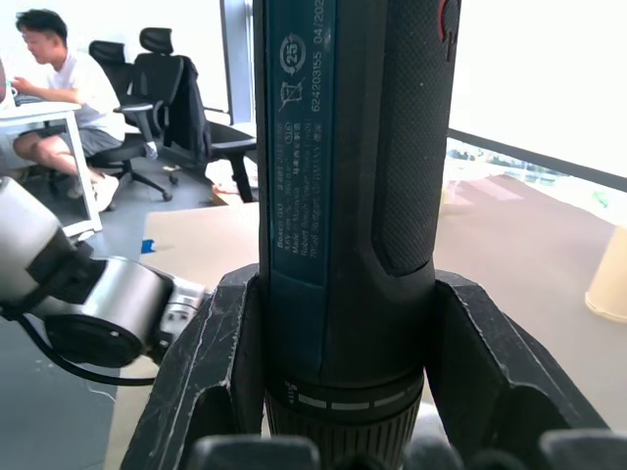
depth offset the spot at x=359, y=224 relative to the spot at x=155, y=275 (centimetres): -22.4
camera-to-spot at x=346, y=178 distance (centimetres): 6.4
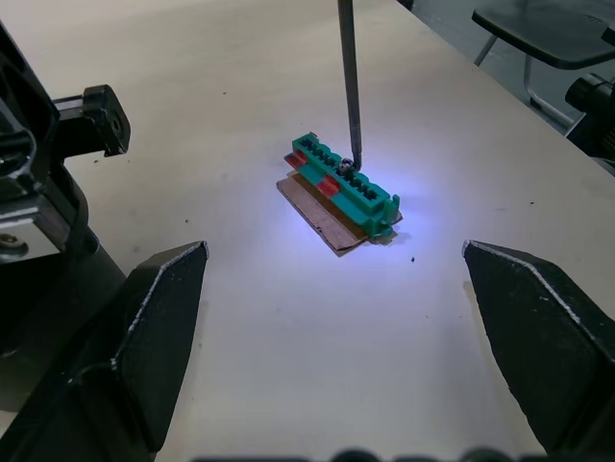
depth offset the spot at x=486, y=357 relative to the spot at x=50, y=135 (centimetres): 3.1
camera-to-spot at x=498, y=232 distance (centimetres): 12.5
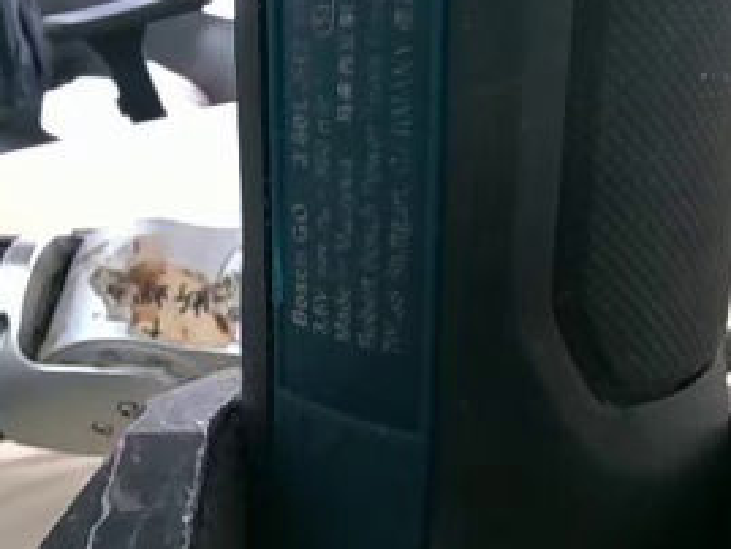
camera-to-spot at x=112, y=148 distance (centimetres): 67.3
